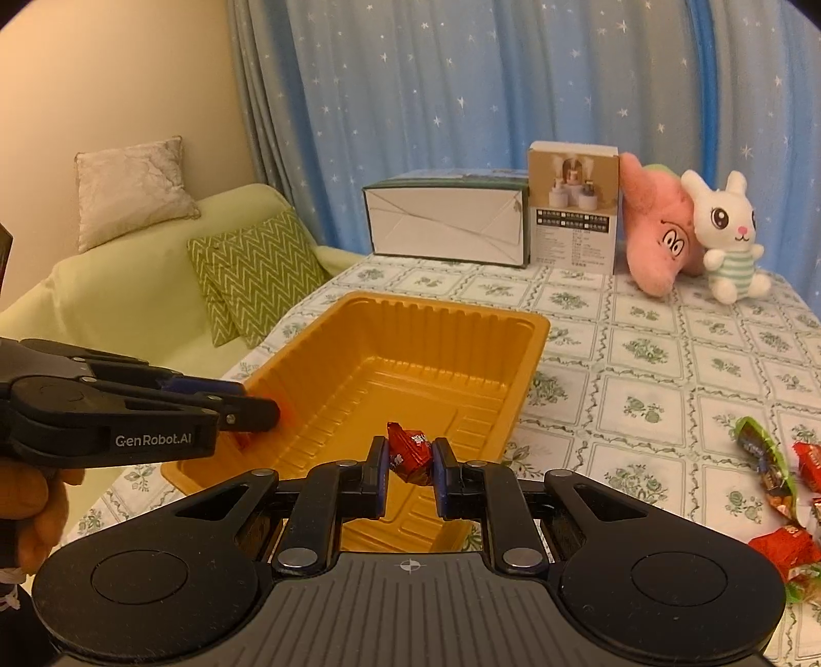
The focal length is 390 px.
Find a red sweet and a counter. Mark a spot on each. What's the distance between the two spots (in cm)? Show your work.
Red sweet: at (407, 452), depth ≈ 13.3 cm
Counter: at (667, 370), depth ≈ 32.4 cm
Gap across the image ≈ 26.1 cm
Depth gap = 32.4 - 13.3 = 19.1 cm
Distance = √(gap across the image² + depth gap²) = √(26.1² + 19.1²) = 32.3 cm
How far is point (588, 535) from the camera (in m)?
0.060
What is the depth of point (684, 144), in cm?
47.0
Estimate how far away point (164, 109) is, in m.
1.042
